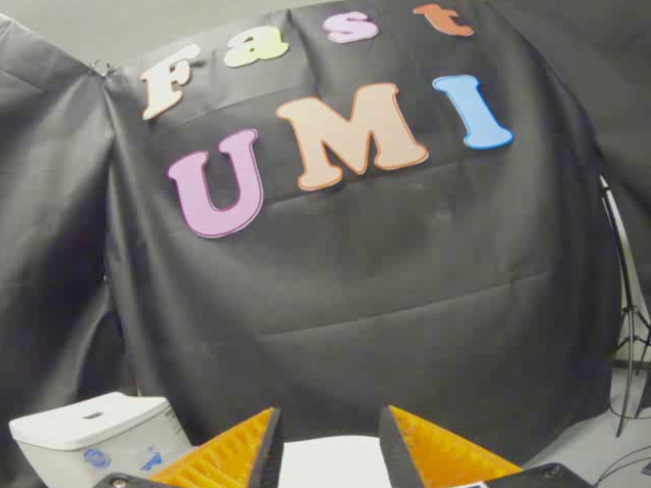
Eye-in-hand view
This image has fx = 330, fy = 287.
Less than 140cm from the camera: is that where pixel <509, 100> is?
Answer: Yes.
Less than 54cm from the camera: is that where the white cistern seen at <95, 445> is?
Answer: Yes.
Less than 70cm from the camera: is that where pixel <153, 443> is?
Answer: Yes.
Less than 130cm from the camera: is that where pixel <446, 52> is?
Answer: Yes.
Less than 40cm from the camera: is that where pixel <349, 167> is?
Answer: No.
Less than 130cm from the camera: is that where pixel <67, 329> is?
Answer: Yes.
